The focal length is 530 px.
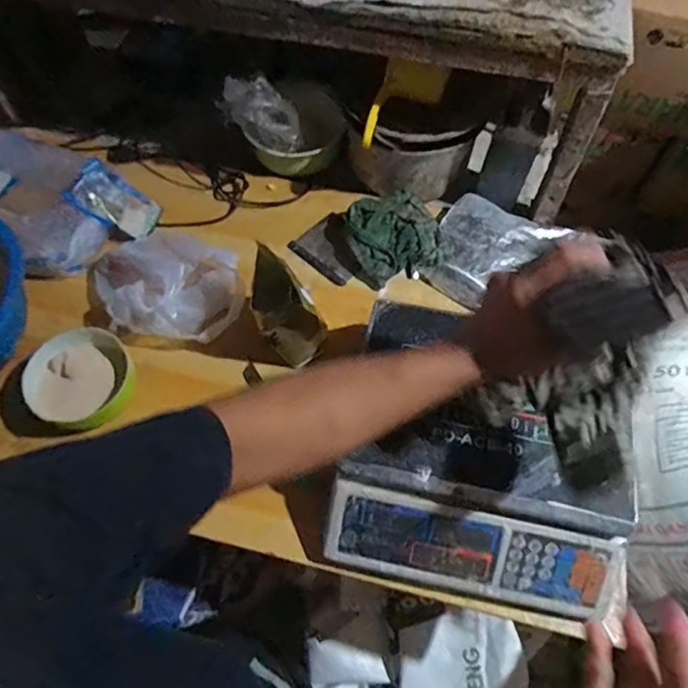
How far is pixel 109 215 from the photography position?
0.839 meters

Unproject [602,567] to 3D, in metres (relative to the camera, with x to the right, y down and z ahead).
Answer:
(0.279, 0.241, 0.573)

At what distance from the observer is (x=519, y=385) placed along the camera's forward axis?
1.540ft

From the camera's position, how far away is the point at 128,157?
95.6 centimetres

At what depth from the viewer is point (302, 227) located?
89.8 cm

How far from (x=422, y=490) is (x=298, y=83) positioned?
78.4 cm

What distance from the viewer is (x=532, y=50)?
65.1 cm

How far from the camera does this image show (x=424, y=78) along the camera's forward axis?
81.2cm

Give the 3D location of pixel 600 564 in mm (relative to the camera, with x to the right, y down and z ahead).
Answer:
(277, 238, 573)

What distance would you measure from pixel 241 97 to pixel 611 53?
0.501 meters

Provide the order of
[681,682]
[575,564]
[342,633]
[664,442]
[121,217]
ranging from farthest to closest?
[342,633]
[121,217]
[664,442]
[575,564]
[681,682]

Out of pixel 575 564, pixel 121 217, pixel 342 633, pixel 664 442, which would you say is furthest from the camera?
pixel 342 633

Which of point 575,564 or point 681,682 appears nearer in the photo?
point 681,682

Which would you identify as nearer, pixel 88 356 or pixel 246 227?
pixel 88 356

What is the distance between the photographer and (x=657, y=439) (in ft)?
2.346

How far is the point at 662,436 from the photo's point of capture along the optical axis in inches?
28.16

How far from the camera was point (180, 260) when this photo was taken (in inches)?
29.09

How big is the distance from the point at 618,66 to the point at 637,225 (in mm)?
803

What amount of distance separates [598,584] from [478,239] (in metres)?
0.497

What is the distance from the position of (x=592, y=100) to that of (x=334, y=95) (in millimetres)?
494

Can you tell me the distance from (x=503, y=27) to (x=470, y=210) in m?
0.272

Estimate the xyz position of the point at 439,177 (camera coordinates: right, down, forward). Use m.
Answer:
(0.158, -0.275, 0.880)

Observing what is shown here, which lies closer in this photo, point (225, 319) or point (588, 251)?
point (588, 251)
